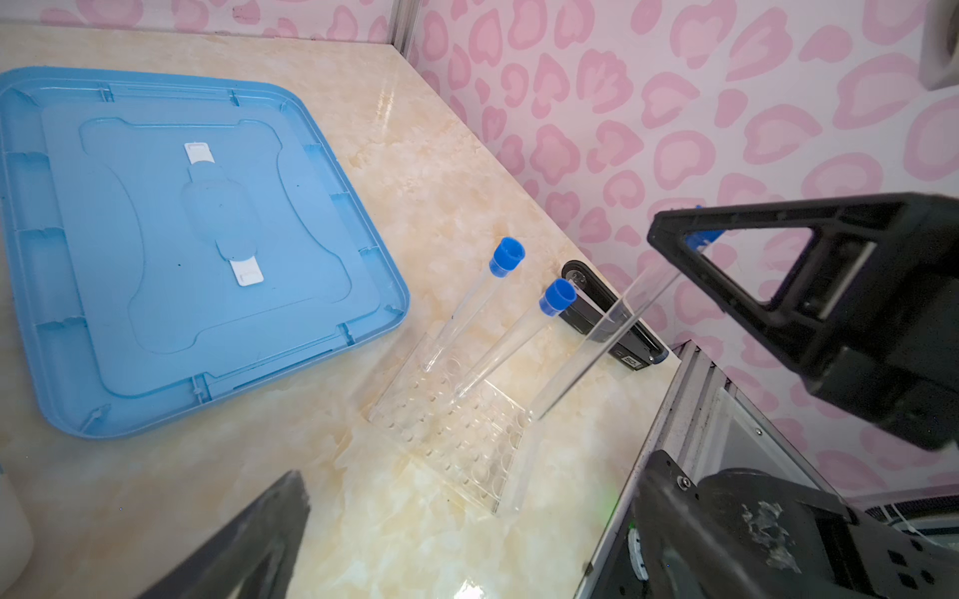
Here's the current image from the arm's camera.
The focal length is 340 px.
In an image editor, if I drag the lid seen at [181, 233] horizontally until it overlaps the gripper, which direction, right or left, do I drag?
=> Right.
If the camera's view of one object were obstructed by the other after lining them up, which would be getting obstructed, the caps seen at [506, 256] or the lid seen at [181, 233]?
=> The lid.
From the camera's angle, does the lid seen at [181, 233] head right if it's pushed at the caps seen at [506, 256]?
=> Yes.
